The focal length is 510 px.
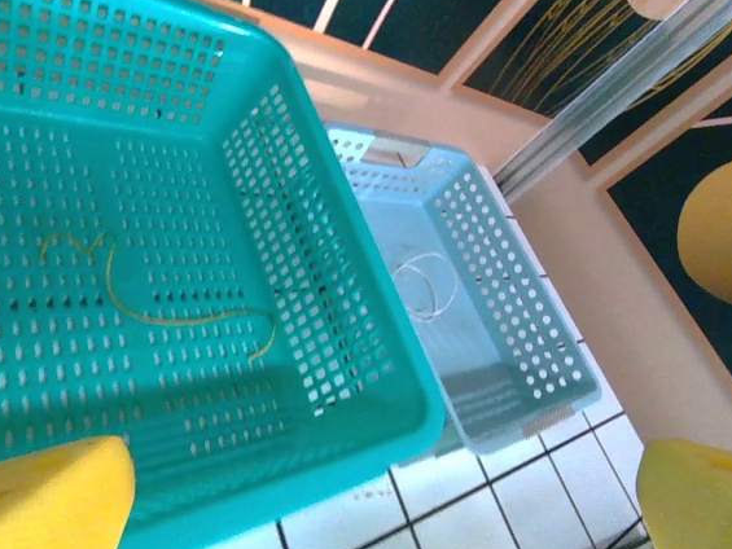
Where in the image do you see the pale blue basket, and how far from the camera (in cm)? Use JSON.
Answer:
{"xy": [514, 288], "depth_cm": 52.9}

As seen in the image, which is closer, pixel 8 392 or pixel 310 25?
pixel 8 392

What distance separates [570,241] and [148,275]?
609 mm

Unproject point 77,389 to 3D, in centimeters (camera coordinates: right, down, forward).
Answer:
(-16.5, 6.5, 29.3)

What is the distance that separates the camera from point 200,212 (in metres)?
0.409

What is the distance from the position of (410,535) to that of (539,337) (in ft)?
0.774

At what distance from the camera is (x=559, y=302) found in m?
0.690

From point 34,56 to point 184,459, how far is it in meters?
0.284

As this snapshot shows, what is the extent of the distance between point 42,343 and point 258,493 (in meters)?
0.170

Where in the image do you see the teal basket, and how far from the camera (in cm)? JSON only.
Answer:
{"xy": [288, 210], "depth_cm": 38.9}

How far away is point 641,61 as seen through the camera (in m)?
0.650

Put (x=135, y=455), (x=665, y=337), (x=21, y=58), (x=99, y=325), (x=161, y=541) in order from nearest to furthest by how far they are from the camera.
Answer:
1. (x=161, y=541)
2. (x=135, y=455)
3. (x=99, y=325)
4. (x=21, y=58)
5. (x=665, y=337)

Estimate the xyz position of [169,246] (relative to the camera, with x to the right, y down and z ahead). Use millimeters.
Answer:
(-144, -20, 377)

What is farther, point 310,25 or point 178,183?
point 310,25

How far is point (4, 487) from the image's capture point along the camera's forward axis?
0.238 ft

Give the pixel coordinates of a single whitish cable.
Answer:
(424, 285)

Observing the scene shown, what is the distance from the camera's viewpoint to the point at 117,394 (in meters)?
0.303

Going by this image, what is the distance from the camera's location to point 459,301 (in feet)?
1.798

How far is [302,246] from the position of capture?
37.6 centimetres

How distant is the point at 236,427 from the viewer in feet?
1.093
